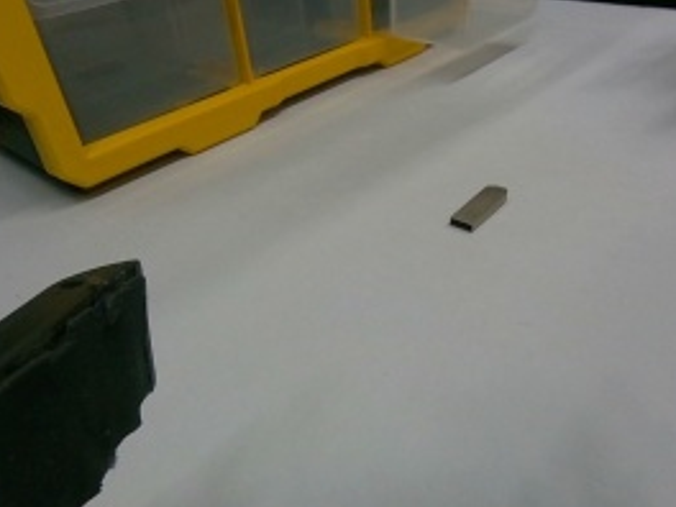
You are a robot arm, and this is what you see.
Input: Which one is more in the foreground, the spot at x=275, y=298 or the spot at x=608, y=323?
Output: the spot at x=608, y=323
Input: Which one is more distant from the lens: the spot at x=305, y=321 or the spot at x=587, y=167?
Output: the spot at x=587, y=167
Input: Camera-to-spot at x=503, y=203 range in inches?
Output: 10.6 inches
Input: Checking: how far is the spot at x=21, y=277 from my camera right now in inches?
Output: 10.2 inches
Input: Determine the distance from the spot at x=608, y=323 to the spot at x=275, y=298. [inches]
Output: 5.1 inches
Input: At what distance from the camera does the spot at x=75, y=65 appear in inches?
Output: 11.5 inches
Input: Estimate how far the spot at x=305, y=321 lies from the spot at x=503, y=203 in the physical scene. [inches]
Output: 4.7 inches
